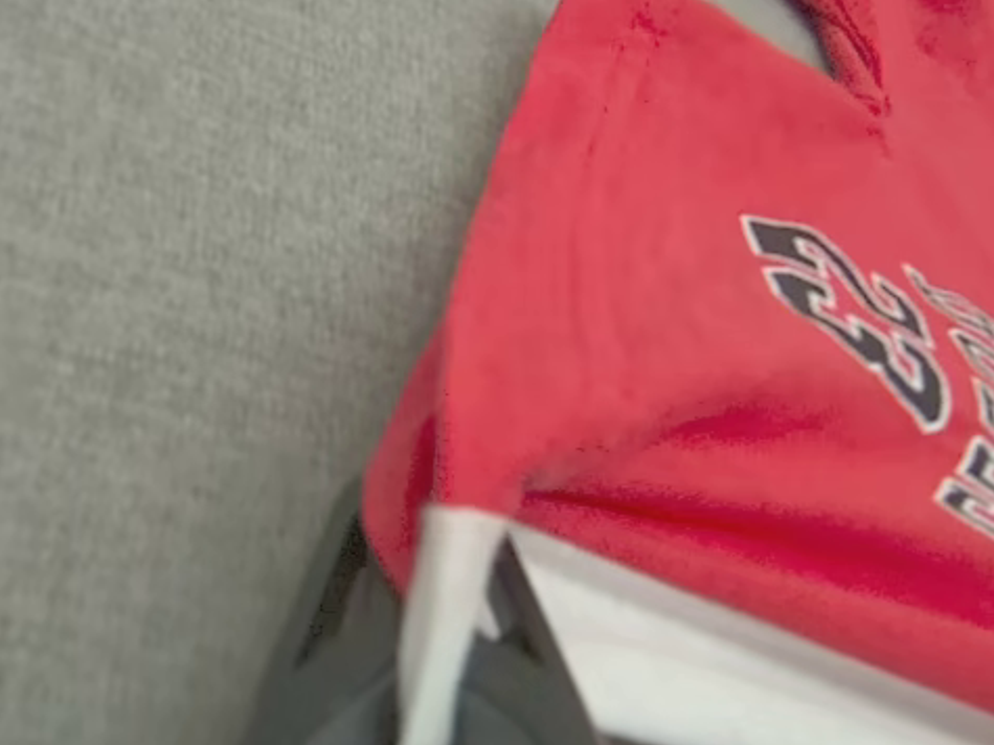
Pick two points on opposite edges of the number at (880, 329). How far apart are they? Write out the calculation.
Actual size: about 4.5 cm
Edge pixels: (756, 216), (951, 394)
Apparent size = sqrt((951 - 756)^2 + (394 - 216)^2) = 264 px
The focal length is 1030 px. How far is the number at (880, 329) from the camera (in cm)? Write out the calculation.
Depth = focal length * actual size / apparent size = 1030 * 4.5 / 264 = 17.6 cm
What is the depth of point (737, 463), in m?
0.138
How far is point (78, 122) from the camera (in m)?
0.121
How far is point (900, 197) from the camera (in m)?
0.220
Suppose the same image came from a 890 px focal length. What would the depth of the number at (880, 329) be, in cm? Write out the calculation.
Depth = focal length * actual size / apparent size = 890 * 4.5 / 264 = 15.2 cm
